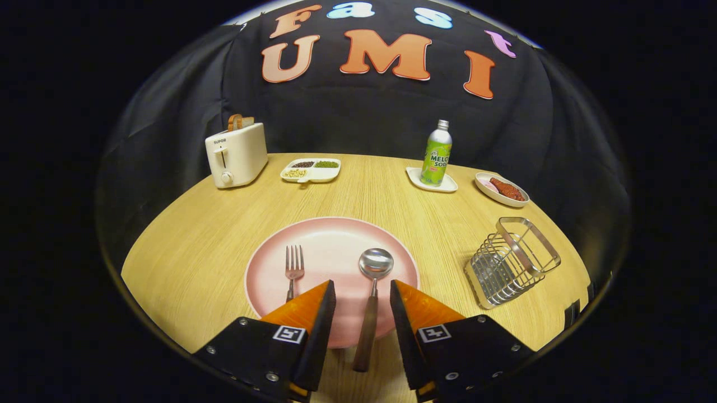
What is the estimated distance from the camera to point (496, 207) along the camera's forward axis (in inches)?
15.48

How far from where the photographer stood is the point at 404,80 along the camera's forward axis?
0.507 m

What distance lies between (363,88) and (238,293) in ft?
2.496

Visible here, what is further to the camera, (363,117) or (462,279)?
(363,117)

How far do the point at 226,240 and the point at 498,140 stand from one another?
1009 millimetres

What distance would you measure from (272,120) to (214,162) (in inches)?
17.77

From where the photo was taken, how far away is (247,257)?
8.50 inches

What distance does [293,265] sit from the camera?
207 millimetres

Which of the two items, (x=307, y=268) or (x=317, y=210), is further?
(x=317, y=210)

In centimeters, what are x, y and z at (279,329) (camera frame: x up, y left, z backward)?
(-6.8, 4.1, -6.4)

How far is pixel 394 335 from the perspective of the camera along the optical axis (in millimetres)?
140

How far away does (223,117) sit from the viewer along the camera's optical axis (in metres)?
0.597

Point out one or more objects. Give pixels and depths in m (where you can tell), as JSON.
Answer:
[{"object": "spoon", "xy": [372, 296], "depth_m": 0.176}, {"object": "black cloth wall", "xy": [363, 120], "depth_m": 0.632}, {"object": "round light-wood desk", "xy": [185, 245]}]

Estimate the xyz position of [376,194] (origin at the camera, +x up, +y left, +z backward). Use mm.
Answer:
(37, -30, -402)

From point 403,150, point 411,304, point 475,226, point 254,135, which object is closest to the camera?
point 411,304

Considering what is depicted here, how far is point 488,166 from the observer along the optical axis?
0.698 meters

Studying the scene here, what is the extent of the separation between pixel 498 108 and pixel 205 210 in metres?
1.084

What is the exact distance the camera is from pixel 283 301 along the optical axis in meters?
0.162
